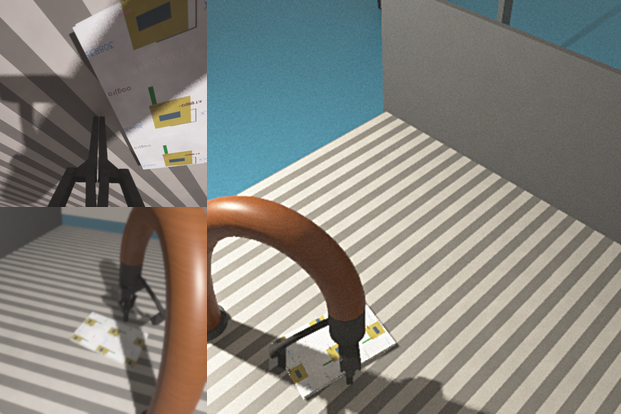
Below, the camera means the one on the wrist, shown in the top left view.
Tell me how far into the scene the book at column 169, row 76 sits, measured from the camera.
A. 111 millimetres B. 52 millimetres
A. 111 millimetres

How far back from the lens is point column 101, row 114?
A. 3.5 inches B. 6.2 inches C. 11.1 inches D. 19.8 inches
B. 6.2 inches

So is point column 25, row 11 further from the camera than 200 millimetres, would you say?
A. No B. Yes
A. No

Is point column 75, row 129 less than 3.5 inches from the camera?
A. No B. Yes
A. No

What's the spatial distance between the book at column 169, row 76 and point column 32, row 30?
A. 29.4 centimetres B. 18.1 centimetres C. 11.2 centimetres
C. 11.2 centimetres

